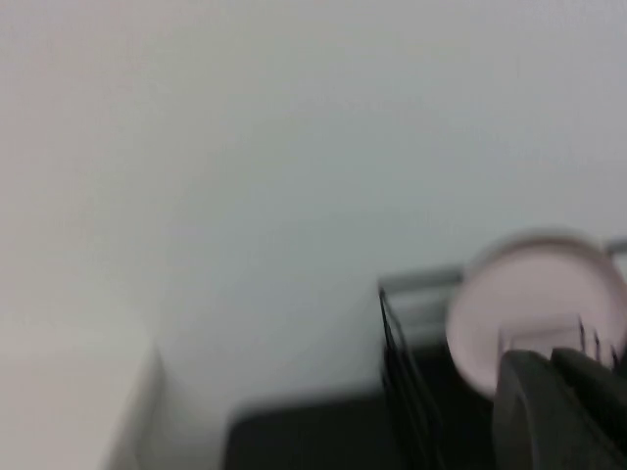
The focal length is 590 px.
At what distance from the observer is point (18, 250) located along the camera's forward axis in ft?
2.205

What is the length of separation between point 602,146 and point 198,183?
0.467 metres

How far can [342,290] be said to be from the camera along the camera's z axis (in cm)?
73.3

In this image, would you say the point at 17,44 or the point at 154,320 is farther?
the point at 154,320

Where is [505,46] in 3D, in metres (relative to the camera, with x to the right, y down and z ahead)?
(0.209, -0.213, 0.641)

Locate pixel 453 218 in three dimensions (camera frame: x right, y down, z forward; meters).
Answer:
(0.170, -0.030, 0.708)

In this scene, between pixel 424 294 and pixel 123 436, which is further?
pixel 424 294

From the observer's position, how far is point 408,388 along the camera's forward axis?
710 millimetres

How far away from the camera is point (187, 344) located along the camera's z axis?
741 millimetres

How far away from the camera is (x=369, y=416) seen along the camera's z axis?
0.725 m

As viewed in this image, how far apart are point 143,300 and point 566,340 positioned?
0.497m

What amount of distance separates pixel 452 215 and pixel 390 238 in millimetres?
78

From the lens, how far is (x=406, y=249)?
71.8 cm

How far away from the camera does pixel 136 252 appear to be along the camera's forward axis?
2.254ft

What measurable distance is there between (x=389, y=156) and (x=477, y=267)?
158mm

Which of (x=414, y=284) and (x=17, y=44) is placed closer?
(x=17, y=44)

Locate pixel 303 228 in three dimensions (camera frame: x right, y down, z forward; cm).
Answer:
(-0.9, -1.8, 69.5)

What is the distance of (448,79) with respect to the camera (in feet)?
2.120

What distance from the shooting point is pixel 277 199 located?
2.224 ft

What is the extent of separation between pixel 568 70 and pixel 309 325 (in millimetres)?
420

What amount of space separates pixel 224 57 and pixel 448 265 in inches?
14.12
